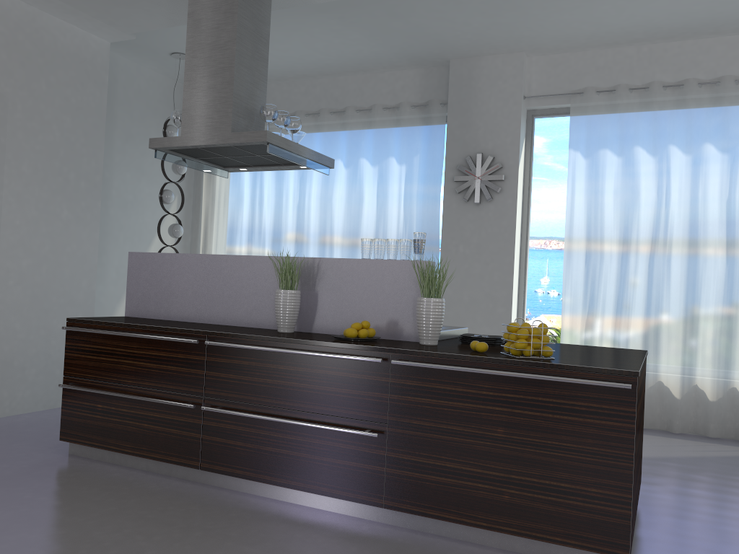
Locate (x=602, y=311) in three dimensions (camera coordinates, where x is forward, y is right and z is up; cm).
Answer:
(590, 215, -32)

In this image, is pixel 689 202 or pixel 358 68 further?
pixel 358 68

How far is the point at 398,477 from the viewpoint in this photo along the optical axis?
3.02 meters

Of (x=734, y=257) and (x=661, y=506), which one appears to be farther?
(x=734, y=257)

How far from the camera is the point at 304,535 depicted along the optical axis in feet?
9.51

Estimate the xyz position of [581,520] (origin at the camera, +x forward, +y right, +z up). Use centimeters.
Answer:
(267, 88, -101)

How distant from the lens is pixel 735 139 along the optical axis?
5479 mm

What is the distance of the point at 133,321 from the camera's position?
13.0 ft

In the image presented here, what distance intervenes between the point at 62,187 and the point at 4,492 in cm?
284

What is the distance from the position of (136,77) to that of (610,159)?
5099mm

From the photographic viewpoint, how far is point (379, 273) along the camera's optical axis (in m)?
3.61

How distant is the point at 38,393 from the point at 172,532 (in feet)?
9.69

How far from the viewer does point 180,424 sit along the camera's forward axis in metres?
3.57

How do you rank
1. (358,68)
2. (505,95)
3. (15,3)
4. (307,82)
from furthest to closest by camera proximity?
1. (307,82)
2. (358,68)
3. (505,95)
4. (15,3)

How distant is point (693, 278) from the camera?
18.3 ft

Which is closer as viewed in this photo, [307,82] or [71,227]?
[71,227]

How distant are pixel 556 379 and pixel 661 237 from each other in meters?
3.61

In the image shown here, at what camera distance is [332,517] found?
3141 millimetres

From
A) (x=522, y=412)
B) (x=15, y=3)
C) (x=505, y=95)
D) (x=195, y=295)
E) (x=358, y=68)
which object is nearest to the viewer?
(x=522, y=412)

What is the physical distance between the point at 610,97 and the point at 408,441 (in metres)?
4.33

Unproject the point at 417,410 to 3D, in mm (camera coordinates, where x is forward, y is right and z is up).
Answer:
(2989, 224, -622)

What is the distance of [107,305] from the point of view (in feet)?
22.6

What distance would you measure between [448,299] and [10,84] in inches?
166
